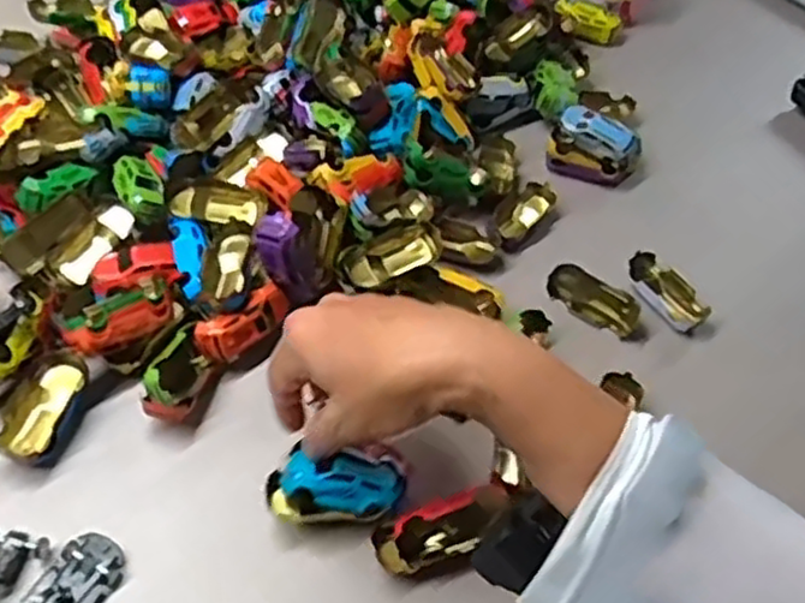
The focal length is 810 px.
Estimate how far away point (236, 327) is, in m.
0.48
